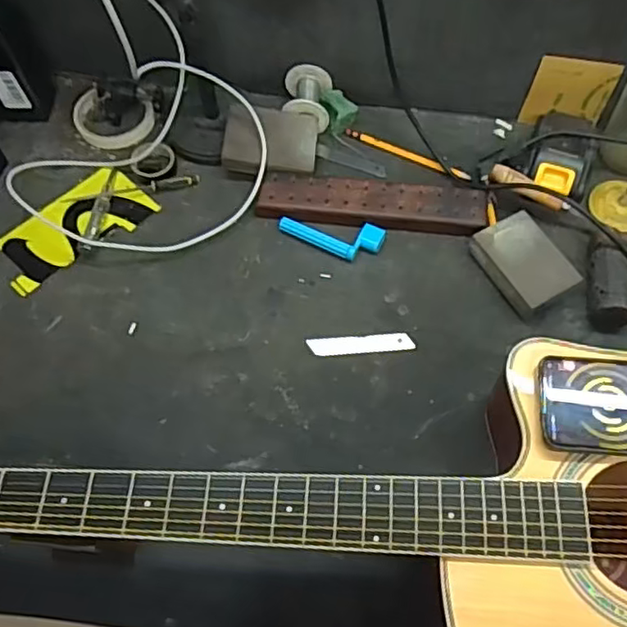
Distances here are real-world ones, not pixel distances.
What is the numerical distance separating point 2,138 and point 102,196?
6.45 inches

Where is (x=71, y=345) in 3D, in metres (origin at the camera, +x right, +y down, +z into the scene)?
(-0.237, 0.033, 0.646)

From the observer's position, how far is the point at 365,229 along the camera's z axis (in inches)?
27.05

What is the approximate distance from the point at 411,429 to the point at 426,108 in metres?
0.405

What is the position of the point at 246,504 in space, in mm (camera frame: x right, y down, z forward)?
(-48, 139, 457)

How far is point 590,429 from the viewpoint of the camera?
1.497 ft

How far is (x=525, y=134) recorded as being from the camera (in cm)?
75.0

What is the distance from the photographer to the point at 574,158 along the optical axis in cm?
67.5

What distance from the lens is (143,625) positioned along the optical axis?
1.745ft

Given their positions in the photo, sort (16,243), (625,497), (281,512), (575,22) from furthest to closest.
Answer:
(16,243), (575,22), (625,497), (281,512)

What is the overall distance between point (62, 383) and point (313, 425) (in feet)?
0.804

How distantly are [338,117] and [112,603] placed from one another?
551 mm

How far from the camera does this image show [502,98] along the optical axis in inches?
29.23

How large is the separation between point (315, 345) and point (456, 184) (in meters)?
0.254

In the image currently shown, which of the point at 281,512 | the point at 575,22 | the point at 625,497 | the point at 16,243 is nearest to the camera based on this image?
the point at 281,512

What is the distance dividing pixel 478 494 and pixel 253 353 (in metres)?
0.275

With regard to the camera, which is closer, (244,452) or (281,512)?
(281,512)

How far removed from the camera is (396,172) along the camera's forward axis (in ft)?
2.396

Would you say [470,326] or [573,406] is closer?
[573,406]

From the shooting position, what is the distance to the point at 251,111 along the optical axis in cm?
69.5

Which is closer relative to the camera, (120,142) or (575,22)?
(575,22)

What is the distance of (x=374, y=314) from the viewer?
653 mm

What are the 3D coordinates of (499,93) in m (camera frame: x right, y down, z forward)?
(0.218, -0.255, 0.738)
